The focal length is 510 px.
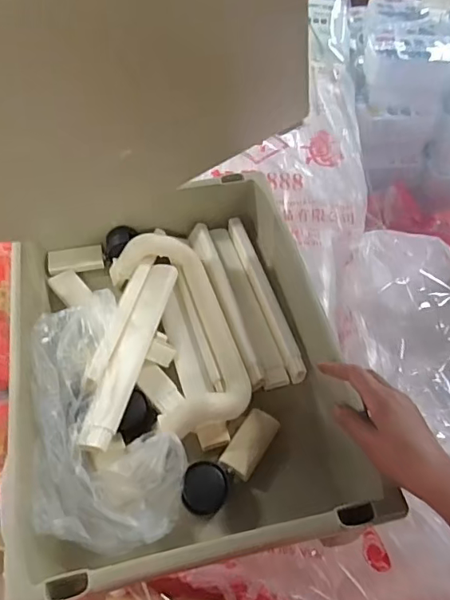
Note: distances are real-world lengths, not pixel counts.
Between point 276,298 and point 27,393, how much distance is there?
31.1 cm

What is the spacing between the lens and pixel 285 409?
58.2 cm

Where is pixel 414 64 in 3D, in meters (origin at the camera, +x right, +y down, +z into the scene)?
(0.366, -0.456, 0.988)

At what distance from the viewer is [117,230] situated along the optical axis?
0.682 metres

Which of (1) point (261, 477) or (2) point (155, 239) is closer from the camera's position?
(1) point (261, 477)

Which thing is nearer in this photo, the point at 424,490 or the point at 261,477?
the point at 424,490

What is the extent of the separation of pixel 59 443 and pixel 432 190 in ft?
3.277

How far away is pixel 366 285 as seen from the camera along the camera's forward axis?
71.4 centimetres

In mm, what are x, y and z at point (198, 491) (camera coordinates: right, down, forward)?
(-29, 207, 557)

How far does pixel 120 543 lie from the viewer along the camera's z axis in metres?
0.464

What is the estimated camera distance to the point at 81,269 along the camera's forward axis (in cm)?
67.8

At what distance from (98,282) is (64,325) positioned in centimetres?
14.3

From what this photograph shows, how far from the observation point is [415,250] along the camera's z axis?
2.422ft

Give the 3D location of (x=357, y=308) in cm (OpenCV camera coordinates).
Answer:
(18.0, 1.1, 69.8)

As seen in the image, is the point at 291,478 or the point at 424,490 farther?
the point at 291,478

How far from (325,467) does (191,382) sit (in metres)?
0.171

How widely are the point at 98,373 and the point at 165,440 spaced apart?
10.7cm

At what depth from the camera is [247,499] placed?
0.525 m

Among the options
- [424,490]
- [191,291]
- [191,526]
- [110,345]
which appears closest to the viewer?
[424,490]

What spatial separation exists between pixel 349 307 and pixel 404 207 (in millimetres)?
482

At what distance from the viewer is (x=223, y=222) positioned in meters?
0.719

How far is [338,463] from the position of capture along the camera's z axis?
20.63 inches

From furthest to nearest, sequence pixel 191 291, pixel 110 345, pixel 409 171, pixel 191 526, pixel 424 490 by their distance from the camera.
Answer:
pixel 409 171 > pixel 191 291 > pixel 110 345 > pixel 191 526 > pixel 424 490
